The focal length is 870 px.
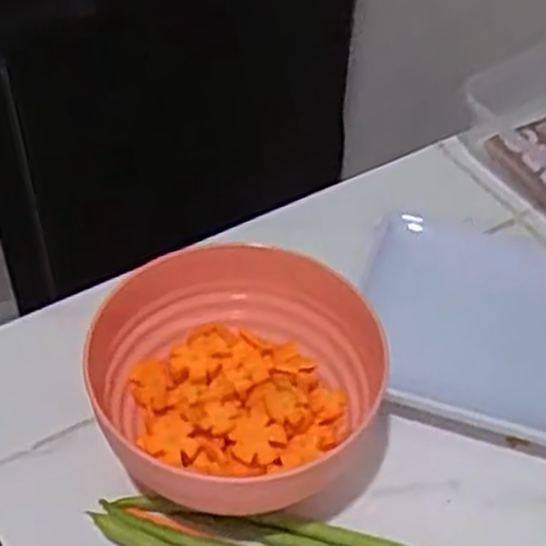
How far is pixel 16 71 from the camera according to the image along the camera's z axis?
108.3 cm

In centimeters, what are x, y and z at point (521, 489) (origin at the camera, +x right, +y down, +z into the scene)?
(13.5, 11.9, 47.2)

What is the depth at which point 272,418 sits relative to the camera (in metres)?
0.439

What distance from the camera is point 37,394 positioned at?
488 mm

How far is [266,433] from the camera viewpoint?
0.435 meters

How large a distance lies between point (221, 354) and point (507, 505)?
6.87 inches

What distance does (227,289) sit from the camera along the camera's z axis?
483 mm

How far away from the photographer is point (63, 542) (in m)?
0.429

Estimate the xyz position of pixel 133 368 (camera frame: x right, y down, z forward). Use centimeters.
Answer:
(-7.5, 5.2, 46.6)

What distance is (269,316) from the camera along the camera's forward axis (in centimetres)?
48.7

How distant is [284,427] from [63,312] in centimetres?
17.5

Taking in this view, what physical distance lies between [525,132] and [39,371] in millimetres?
387

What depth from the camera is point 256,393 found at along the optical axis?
0.458 m

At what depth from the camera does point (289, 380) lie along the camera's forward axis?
466 mm

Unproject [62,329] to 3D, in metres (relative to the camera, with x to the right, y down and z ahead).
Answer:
(-0.126, 0.035, 0.519)
